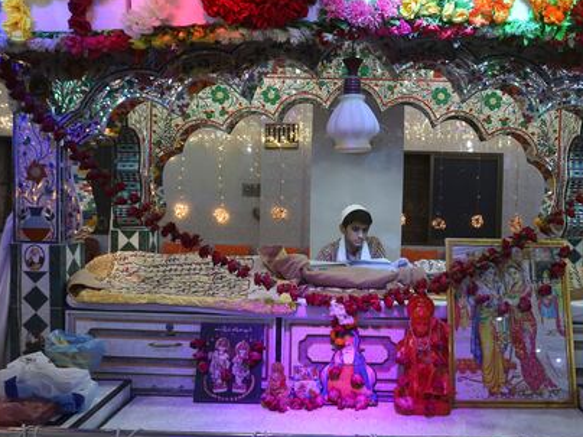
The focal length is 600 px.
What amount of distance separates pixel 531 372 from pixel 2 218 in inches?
390

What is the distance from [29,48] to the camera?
134 inches

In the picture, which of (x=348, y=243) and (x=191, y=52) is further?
(x=348, y=243)

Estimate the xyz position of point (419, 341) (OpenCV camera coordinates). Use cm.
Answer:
(77, 74, 353)

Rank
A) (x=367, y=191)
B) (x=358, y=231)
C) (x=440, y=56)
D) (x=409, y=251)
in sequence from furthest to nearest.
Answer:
(x=409, y=251) > (x=367, y=191) > (x=358, y=231) > (x=440, y=56)

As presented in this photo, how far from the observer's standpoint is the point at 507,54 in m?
3.47

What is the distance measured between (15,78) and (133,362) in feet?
5.93

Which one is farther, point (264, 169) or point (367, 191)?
point (264, 169)

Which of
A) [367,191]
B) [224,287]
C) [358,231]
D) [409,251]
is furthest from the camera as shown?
[409,251]

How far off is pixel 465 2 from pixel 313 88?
4.05m

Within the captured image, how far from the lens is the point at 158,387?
3773 millimetres

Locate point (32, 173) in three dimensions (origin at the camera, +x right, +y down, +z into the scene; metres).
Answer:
(-1.57, -0.27, 3.85)

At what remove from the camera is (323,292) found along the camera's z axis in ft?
12.6

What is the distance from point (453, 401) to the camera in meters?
3.48

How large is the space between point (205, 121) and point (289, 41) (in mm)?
4177

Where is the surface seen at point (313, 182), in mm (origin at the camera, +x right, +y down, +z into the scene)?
(267, -401, 6653)

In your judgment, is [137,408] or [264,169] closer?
[137,408]

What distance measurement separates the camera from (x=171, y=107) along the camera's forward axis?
4065 mm

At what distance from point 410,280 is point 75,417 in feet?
6.76

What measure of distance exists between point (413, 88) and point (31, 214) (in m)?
4.46

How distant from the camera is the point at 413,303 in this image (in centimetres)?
358

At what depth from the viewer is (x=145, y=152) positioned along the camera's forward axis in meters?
7.20

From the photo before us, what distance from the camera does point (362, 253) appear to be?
219 inches
